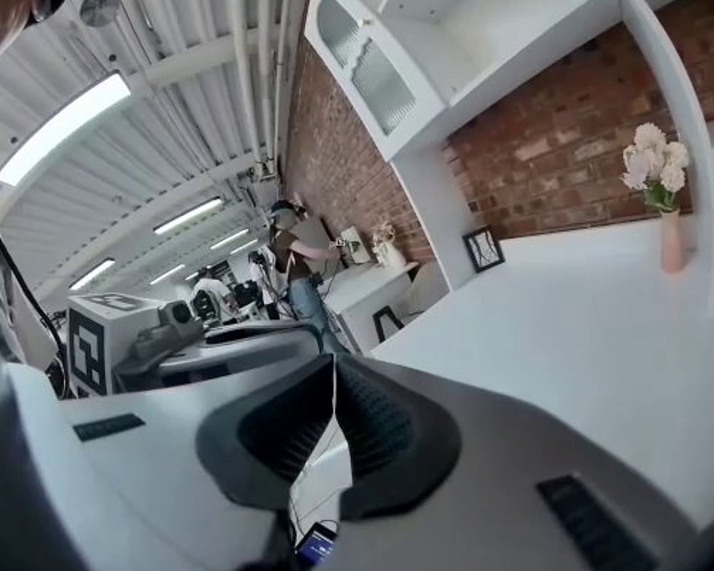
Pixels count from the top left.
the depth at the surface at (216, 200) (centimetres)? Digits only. 276.2
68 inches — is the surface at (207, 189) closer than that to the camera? No
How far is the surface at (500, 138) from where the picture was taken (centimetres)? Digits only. 54.2
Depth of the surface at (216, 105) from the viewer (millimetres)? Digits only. 1455
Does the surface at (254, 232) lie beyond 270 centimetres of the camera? Yes
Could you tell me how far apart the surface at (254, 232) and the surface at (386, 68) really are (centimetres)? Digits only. 399.5
